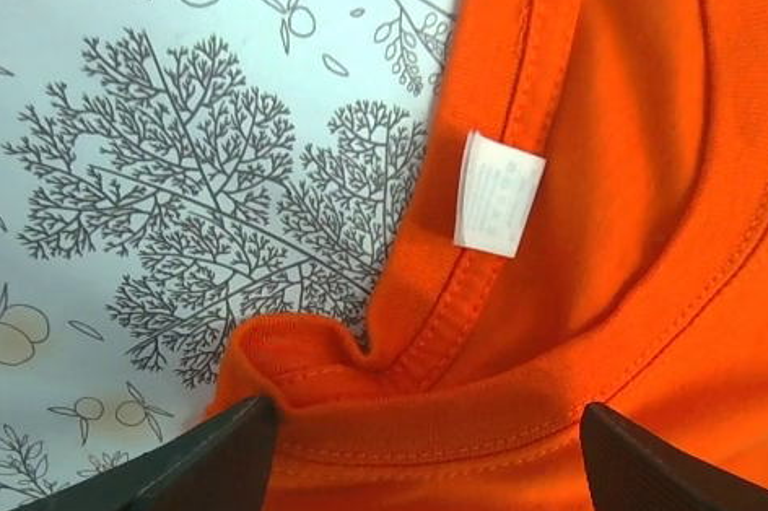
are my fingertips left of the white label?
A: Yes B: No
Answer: A
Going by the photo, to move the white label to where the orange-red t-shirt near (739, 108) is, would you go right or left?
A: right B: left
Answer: A
